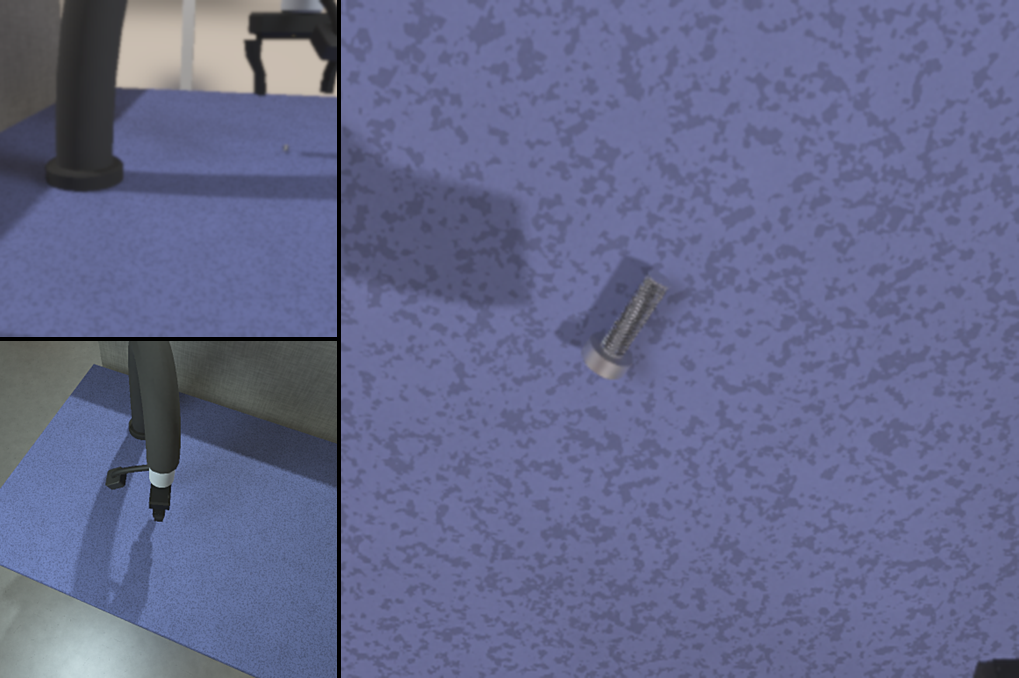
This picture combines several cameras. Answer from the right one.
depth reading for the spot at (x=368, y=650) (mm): 223
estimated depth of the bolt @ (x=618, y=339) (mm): 167
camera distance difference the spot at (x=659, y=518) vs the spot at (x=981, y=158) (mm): 44
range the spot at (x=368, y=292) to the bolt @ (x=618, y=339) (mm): 49
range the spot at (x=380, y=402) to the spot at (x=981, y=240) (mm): 122
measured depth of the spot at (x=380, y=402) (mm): 182
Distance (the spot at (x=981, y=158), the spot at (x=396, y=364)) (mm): 116
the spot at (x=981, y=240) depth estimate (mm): 166
